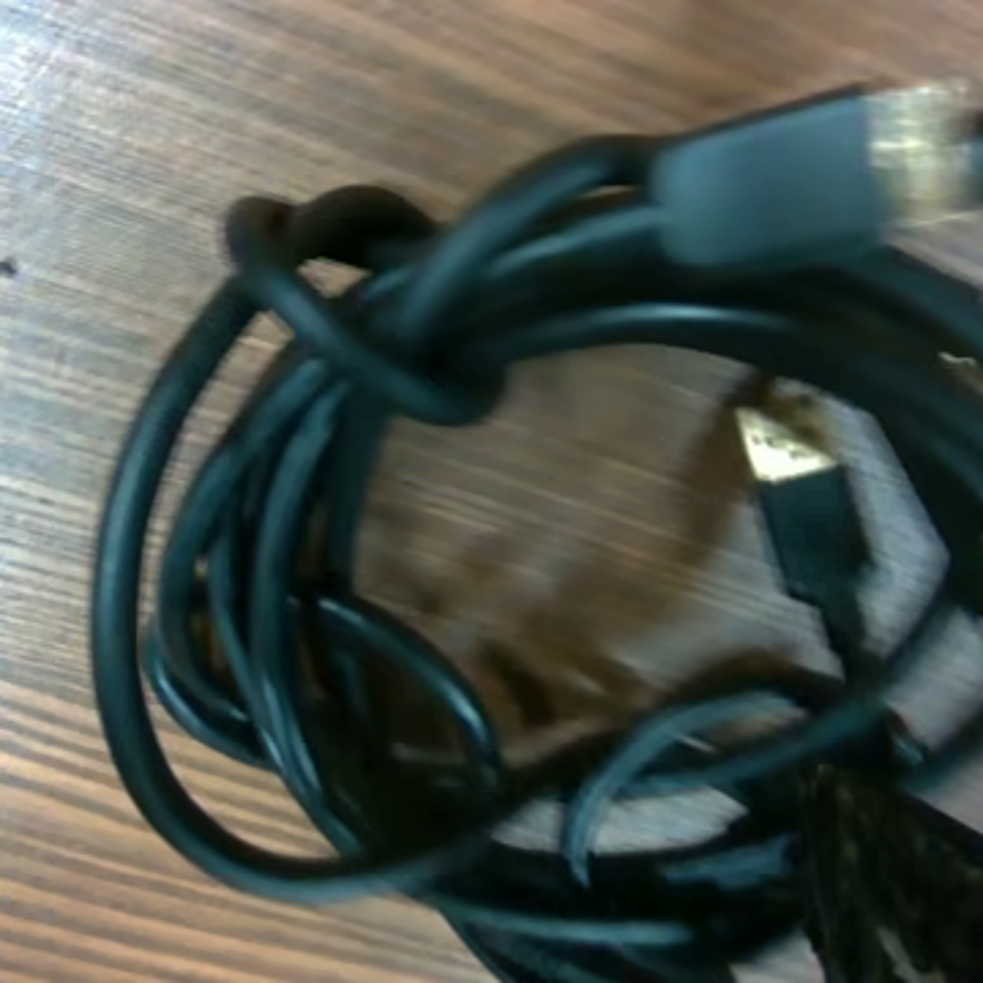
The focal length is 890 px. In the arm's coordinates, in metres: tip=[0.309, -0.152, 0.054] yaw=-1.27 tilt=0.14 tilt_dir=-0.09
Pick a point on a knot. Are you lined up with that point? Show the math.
Knot: at (359, 222)
Going straight down, the gripper lands at: (384, 611)
Offset right in the image ~ -0.004 m
Offset up in the image ~ 0.059 m
Image right, in the arm's axes = (cos(yaw), sin(yaw)) = (cos(-1.27), sin(-1.27)) = (0.296, -0.955)
Image up, in the arm's axes = (-sin(yaw), cos(yaw)) = (0.955, 0.296)
Move = offset right * image right + offset up * image up = -0.004 * (0.296, -0.955) + 0.059 * (0.955, 0.296) = (0.055, 0.021) m
New position = tip + move = (0.309, -0.152) + (0.055, 0.021) = (0.364, -0.131) m
Distance to move = sqrt(0.055**2 + 0.021**2) = 0.059 m
Lined up (within 0.02 m)? 0.059 >= 0.02, so no
